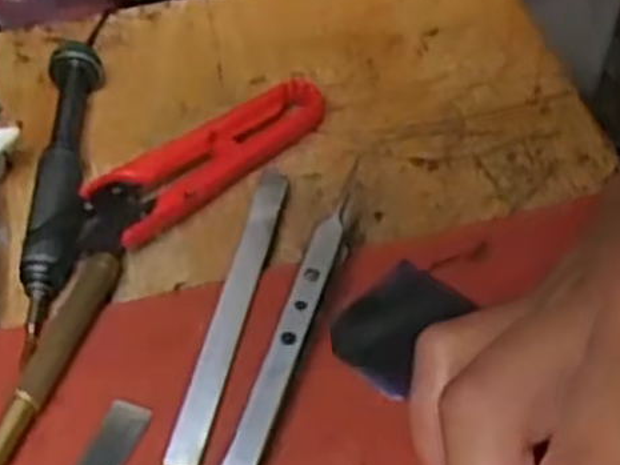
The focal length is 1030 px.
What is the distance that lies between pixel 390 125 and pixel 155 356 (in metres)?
0.112

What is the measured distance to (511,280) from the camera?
11.29 inches

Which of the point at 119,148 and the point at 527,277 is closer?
the point at 527,277

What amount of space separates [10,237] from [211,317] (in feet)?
0.234

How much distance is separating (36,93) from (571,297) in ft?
0.664

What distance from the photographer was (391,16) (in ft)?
1.203

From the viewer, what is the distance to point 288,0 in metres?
0.375

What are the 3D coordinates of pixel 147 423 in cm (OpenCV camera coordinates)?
(-4.2, 4.9, 26.3)

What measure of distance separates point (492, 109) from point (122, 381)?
0.150 meters

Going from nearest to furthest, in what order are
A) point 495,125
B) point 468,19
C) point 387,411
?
1. point 387,411
2. point 495,125
3. point 468,19

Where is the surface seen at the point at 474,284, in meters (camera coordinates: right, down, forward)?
(0.046, 0.015, 0.288)

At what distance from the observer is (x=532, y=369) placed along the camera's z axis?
8.40 inches

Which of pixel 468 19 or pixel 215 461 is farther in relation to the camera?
pixel 468 19

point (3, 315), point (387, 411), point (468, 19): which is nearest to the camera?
point (387, 411)

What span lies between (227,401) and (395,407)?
4.3 cm

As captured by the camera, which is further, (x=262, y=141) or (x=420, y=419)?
(x=262, y=141)

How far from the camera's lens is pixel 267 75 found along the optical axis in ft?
1.150

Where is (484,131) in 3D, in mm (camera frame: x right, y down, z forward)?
(56, -33, 330)

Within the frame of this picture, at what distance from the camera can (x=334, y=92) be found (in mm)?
344

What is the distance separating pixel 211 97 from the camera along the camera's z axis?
1.128 ft

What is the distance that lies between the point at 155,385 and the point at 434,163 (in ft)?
0.372

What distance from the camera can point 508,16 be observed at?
14.38 inches

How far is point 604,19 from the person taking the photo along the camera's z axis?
533mm
